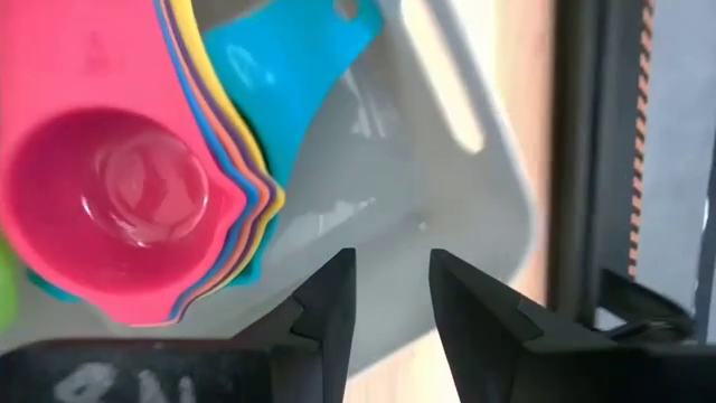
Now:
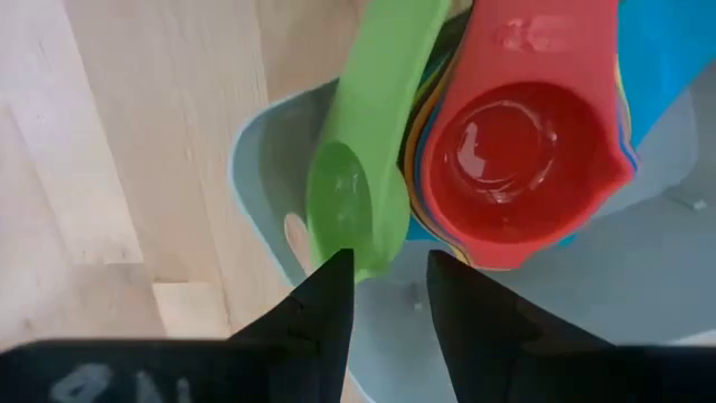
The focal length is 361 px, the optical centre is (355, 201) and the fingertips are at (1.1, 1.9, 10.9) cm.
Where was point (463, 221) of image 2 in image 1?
[77, 271]
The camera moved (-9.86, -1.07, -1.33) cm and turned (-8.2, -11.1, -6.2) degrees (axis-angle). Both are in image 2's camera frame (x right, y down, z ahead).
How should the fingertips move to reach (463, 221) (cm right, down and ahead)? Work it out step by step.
Same point in image 1: (77, 271)
Lens distortion: small
With the camera's turn undone = (77, 271) rotated by (8.2, 11.1, 6.2) degrees = (175, 191)
Parallax in x = 175 - 463 = -288 px
Pixels from centre = 175 - 355 = -180 px
Depth = (focal length × move right - pixels from centre × move ahead) / parallax = (361 × (-9.86) - (-180) × (-1.33)) / (-288) = (-3559.46 - 239.4) / (-288) = -3798.86 / (-288) = 13.2 cm
Right of the camera = (x - centre x) × depth / focal length = (463 - 355) × 13.2 / 361 = 3.9 cm
Down from the camera = (y - centre y) × depth / focal length = (221 - 201) × 13.2 / 361 = 0.7 cm
From the fingertips = (right, down, depth) - fingertips = (3.9, 0.7, 13.2) - (1.1, 1.9, 10.9) = (2.8, -1.2, 2.3) cm
Between the fingers? no
